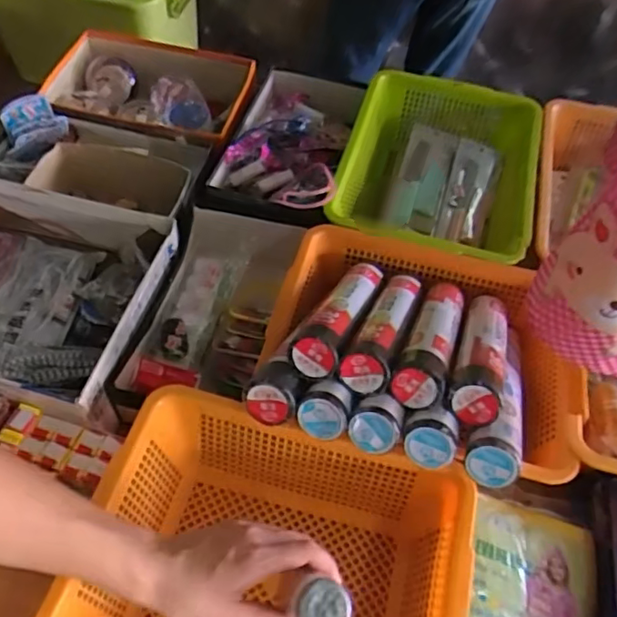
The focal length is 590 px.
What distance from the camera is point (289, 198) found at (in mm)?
845

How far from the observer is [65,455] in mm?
654

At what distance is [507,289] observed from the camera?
2.653 ft

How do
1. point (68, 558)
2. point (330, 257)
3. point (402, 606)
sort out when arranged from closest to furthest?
point (68, 558)
point (402, 606)
point (330, 257)

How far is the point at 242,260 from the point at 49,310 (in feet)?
0.93

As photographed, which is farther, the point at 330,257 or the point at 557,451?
the point at 330,257

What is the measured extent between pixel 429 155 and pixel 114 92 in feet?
1.96

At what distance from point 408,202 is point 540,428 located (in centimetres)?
48.6

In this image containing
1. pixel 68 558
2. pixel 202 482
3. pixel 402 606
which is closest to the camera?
pixel 68 558

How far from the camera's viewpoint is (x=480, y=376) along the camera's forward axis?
1.916 feet

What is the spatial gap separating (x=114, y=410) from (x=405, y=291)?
39.5 cm

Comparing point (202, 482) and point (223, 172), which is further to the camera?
point (223, 172)

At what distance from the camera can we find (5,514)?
420 mm

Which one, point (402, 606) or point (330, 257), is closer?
point (402, 606)

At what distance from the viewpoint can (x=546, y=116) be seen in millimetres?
974

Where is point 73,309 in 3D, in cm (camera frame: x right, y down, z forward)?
(-33.1, 0.2, 83.6)

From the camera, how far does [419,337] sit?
0.65m

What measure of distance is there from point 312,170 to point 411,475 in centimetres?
49.7

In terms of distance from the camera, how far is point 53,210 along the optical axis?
2.782 ft

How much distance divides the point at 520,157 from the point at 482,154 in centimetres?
6.4

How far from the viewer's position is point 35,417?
67.2cm

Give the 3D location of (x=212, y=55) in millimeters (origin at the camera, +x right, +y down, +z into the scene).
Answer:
(-176, -464, 1087)

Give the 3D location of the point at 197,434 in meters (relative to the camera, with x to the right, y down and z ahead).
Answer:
(-0.130, 0.149, 0.699)
